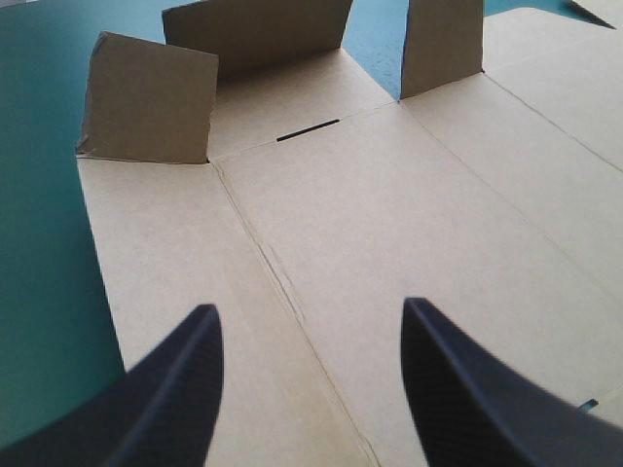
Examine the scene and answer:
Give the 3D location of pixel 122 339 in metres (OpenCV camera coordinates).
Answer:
(-0.107, 0.075, 0.280)

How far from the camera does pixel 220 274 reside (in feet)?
1.015

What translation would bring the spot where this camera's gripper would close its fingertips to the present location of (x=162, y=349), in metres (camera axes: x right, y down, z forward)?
(-0.030, -0.004, -0.027)

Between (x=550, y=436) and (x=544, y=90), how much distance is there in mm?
439

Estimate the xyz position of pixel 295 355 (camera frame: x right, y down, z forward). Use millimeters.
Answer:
(-7, 82, 269)

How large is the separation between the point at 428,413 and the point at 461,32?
0.403 m

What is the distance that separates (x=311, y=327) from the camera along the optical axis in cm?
28.1

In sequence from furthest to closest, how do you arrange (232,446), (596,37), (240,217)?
1. (596,37)
2. (240,217)
3. (232,446)

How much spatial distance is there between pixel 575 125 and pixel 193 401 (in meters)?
0.408

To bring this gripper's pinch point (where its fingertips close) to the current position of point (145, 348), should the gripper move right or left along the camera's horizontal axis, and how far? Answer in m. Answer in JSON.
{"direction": "left", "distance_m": 0.093}

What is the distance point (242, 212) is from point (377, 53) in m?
0.250

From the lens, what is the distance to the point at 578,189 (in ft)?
1.156

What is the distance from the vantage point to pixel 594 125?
0.403 m

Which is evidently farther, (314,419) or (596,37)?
(596,37)

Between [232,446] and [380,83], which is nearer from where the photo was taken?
[232,446]

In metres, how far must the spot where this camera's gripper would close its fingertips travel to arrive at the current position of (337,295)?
0.177

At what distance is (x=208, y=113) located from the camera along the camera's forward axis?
369 millimetres

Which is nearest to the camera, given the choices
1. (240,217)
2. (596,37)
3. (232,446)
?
(232,446)

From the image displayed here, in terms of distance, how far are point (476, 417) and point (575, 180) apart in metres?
0.338

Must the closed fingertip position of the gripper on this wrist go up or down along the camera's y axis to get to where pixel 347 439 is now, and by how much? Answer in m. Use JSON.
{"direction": "down", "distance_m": 0.082}

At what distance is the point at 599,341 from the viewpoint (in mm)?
270

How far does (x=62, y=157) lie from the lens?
39.6 centimetres

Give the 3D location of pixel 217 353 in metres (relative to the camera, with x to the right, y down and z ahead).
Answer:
(-0.021, 0.033, 0.111)

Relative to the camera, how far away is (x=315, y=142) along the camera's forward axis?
0.399 metres

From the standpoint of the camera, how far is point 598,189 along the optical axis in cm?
35.2

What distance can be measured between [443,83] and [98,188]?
312 mm
